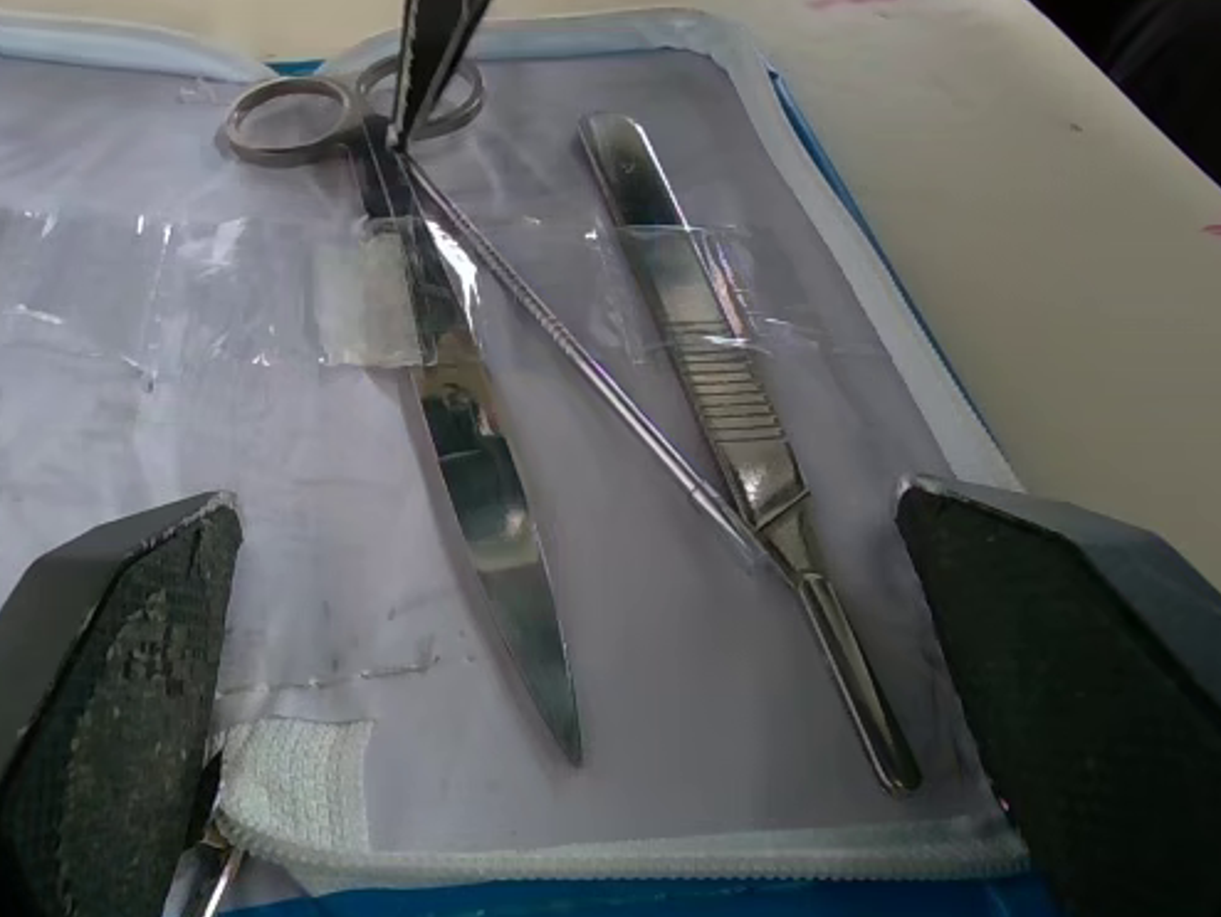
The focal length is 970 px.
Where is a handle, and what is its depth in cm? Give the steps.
Position in the image: (886, 745)
Opposite edges: (804, 574), (908, 793)
Span in pixels = √((908 - 804)² + (793 - 574)²) = 242 px
Actual span ≈ 2.2 cm
Depth = focal length · actual span / span in pixels = 970 · 2.2 / 242 = 8.8 cm
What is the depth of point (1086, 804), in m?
0.069
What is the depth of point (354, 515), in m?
0.107
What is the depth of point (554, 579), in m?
0.101
